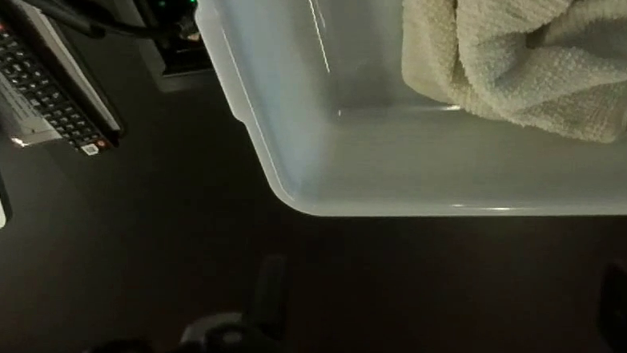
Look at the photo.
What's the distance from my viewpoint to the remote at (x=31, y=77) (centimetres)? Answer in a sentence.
The distance from the camera to the remote at (x=31, y=77) is 53.8 cm.

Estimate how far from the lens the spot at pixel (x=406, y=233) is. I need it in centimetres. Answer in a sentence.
The estimated depth of the spot at pixel (x=406, y=233) from the camera is 60.1 cm.

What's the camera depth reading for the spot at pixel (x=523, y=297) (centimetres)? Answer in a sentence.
The spot at pixel (x=523, y=297) is at a depth of 63.7 cm.

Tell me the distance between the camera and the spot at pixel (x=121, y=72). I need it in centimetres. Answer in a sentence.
The photo places the spot at pixel (x=121, y=72) at a depth of 52.9 cm.

